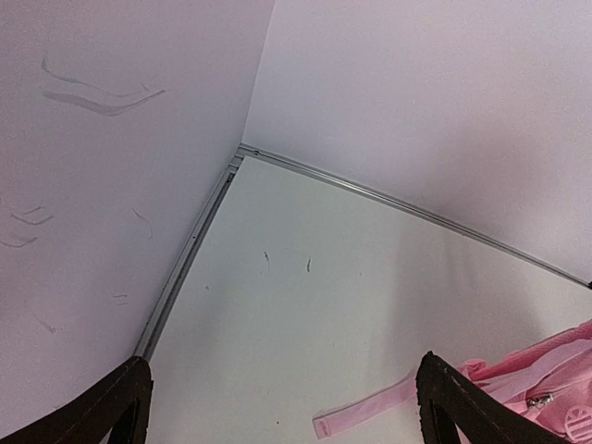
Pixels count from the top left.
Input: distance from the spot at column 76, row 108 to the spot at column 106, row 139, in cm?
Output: Approximately 3.8 cm.
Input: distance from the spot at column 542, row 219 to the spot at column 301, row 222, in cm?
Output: Approximately 57.9 cm.
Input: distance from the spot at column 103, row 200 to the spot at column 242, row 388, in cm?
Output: Approximately 25.6 cm.
